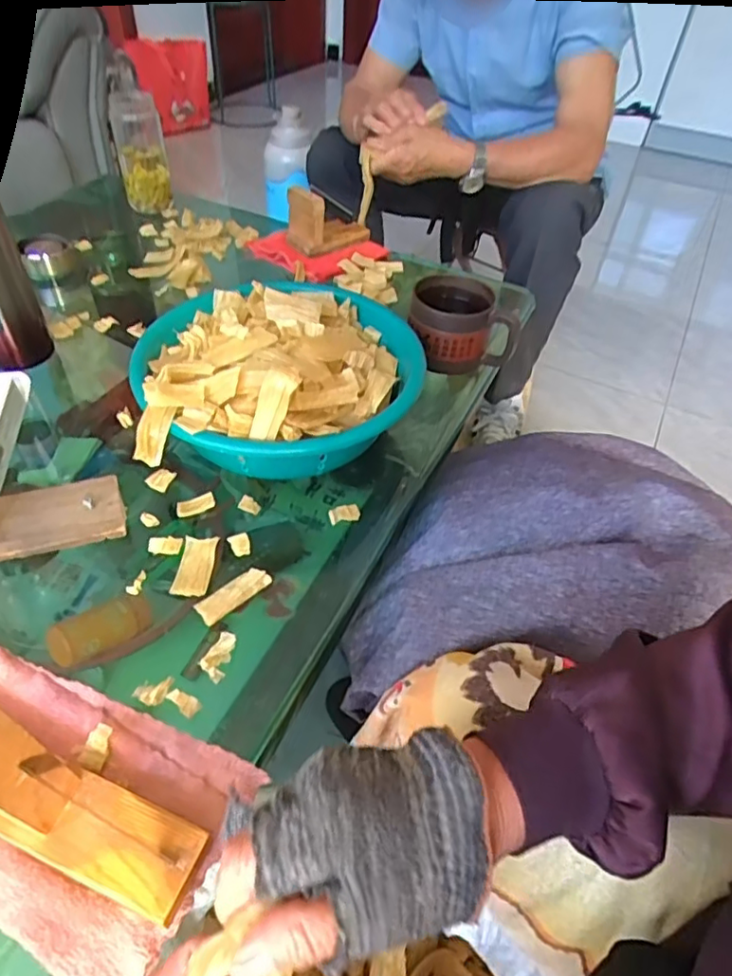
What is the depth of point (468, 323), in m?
0.656
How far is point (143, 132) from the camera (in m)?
0.859
